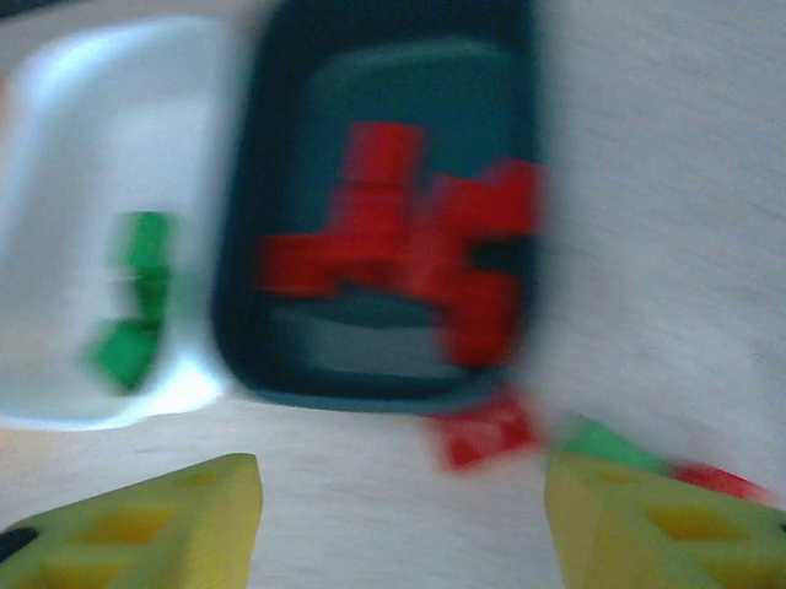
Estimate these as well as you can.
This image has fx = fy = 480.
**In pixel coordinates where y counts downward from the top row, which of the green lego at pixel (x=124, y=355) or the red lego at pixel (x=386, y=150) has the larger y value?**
The green lego

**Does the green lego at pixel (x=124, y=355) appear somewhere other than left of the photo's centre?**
No

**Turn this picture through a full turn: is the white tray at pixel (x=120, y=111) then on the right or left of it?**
Left

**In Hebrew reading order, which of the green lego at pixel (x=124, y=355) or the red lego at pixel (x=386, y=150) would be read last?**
The green lego

